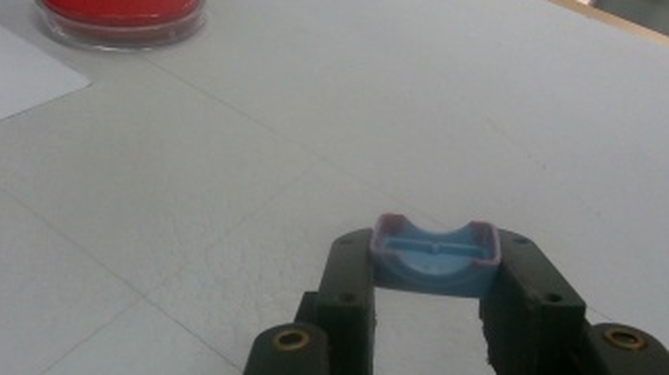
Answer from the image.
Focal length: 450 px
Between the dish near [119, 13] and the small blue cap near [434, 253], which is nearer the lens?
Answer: The small blue cap
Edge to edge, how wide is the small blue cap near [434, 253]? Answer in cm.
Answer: 1.1cm
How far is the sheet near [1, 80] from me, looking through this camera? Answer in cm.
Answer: 19.5cm
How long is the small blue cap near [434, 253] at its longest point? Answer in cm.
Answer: 2.3cm
